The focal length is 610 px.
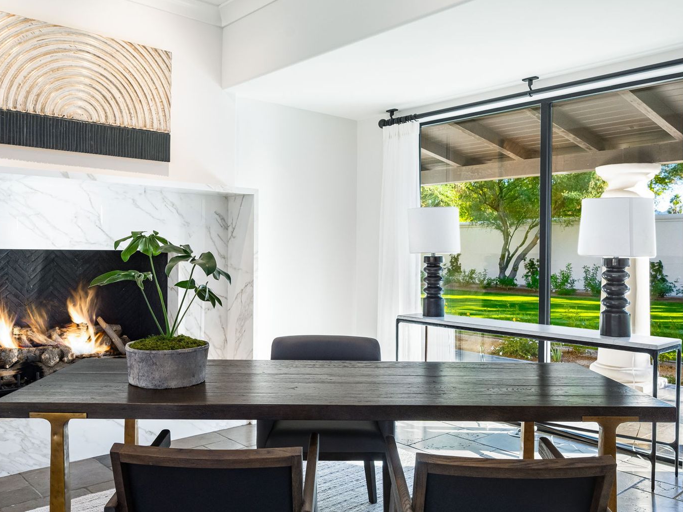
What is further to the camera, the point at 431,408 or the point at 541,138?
the point at 541,138

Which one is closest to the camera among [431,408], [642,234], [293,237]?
[431,408]

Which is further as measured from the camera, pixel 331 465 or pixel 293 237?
pixel 293 237

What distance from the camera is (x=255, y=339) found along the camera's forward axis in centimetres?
411

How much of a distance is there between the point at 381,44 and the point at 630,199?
1497 mm

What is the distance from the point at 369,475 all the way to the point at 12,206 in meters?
2.31

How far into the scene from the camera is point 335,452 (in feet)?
7.72

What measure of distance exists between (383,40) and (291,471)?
8.06ft

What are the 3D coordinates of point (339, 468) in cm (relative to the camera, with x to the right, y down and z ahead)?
(-1, 113, 323)

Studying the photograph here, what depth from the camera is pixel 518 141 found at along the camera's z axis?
414 centimetres

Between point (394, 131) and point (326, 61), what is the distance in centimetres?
124

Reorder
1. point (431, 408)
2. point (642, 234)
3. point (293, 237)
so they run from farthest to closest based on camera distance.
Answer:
1. point (293, 237)
2. point (642, 234)
3. point (431, 408)

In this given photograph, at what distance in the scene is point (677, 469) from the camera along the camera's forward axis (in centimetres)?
313

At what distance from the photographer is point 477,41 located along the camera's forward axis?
315 centimetres

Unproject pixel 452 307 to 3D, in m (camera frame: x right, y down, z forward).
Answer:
(0.83, 0.39, 4.57)

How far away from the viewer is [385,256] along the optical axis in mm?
4665

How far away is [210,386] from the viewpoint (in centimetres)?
191

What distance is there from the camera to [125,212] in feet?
12.0

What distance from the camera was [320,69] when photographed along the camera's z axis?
3.64 m

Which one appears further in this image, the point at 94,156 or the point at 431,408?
the point at 94,156

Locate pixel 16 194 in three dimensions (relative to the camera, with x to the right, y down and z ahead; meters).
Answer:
(-1.75, -0.33, 3.21)

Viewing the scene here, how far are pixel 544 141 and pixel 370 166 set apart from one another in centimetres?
143

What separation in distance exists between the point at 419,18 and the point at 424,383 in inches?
70.0
